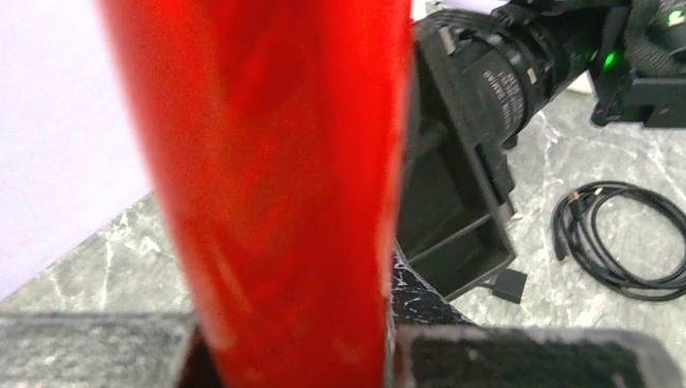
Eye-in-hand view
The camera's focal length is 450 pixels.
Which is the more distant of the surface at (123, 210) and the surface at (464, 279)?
surface at (123, 210)
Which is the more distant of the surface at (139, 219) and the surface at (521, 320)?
surface at (139, 219)
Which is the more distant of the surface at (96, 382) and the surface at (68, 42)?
surface at (68, 42)
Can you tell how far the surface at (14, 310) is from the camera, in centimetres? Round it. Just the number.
55
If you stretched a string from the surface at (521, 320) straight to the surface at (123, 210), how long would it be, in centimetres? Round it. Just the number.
52
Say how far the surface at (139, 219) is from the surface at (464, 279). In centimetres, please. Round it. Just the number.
53
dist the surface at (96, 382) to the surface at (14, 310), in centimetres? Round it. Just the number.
64
